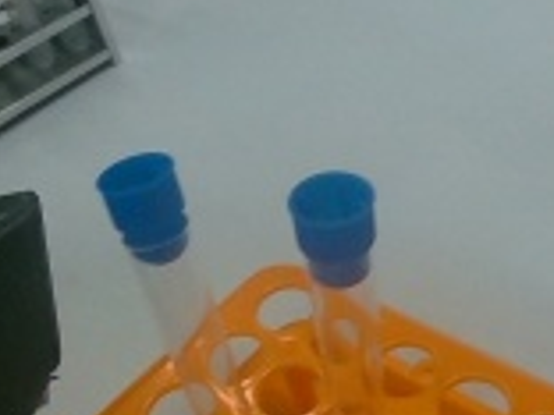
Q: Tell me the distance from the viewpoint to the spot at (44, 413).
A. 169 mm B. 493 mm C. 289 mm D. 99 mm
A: C. 289 mm
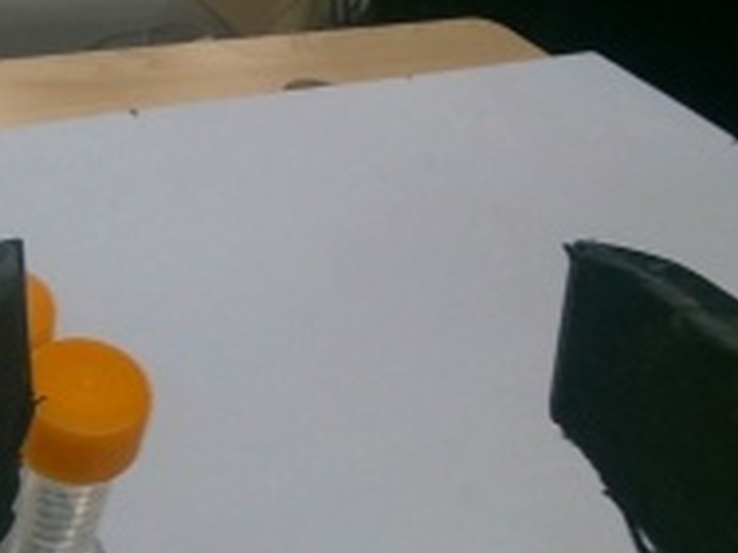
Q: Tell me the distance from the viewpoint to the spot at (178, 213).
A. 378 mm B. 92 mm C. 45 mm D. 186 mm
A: A. 378 mm
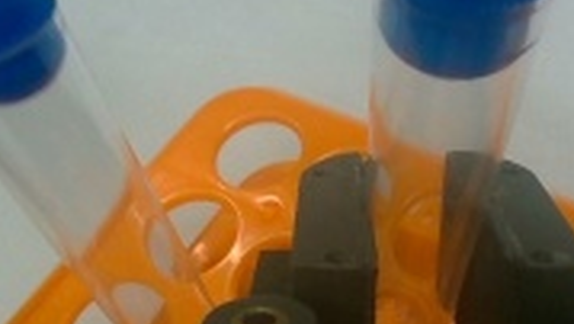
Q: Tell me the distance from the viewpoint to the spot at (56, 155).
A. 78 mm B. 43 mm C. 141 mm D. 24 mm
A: A. 78 mm
